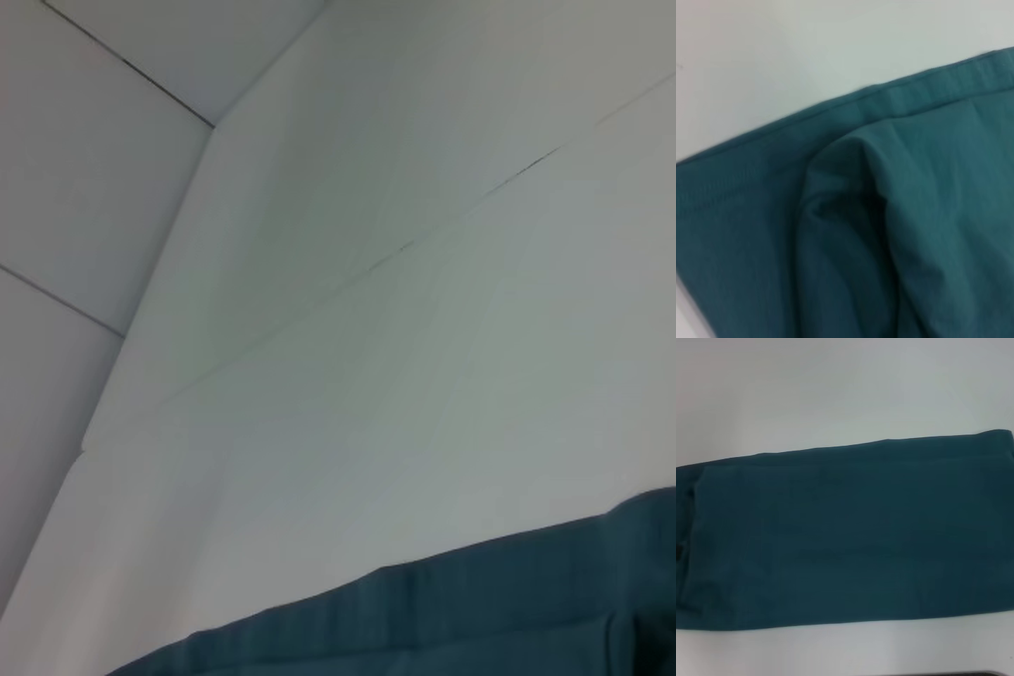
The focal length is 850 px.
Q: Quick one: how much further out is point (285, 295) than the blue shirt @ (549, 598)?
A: 41.3 centimeters
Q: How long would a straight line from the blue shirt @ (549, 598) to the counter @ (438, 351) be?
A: 19.4 centimeters
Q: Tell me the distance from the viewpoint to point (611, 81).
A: 49.0 centimeters
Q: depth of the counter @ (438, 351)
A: 48.8 centimeters
